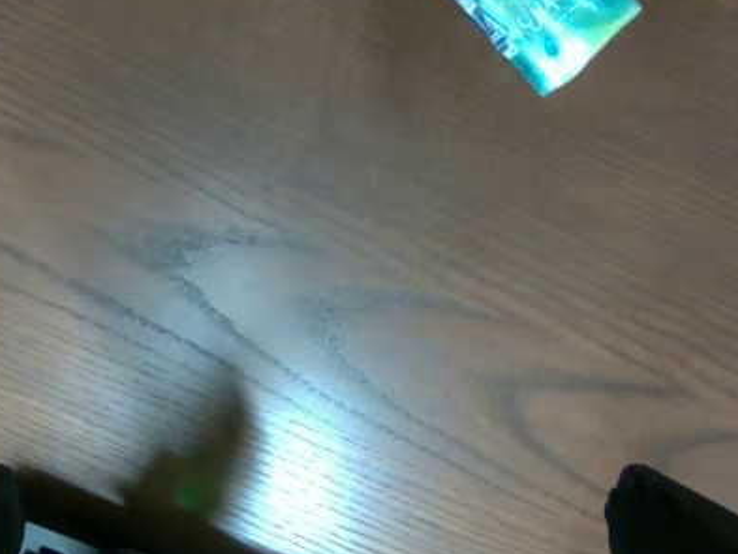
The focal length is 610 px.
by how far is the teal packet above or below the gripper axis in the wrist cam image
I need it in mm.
68 mm up
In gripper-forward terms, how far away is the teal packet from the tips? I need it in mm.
226 mm
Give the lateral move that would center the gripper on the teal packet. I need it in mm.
108 mm right
